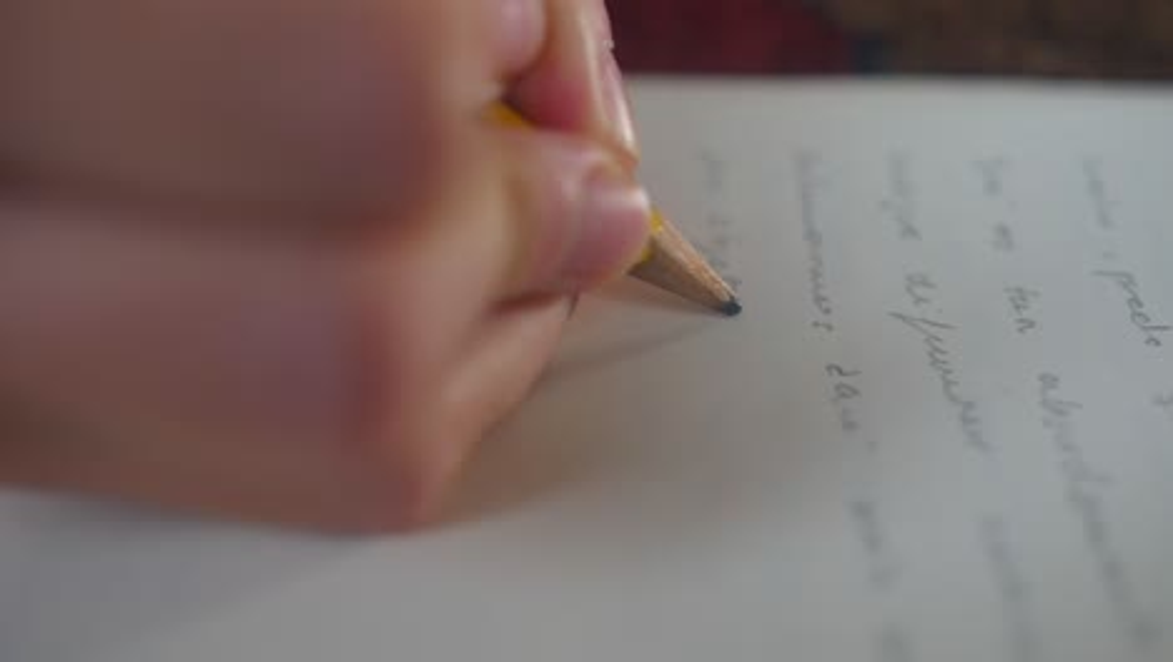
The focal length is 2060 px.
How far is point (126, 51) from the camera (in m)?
0.226
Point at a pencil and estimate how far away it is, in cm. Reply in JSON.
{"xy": [665, 254], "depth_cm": 27.5}
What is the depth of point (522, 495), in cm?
26.2
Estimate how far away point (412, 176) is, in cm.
22.6
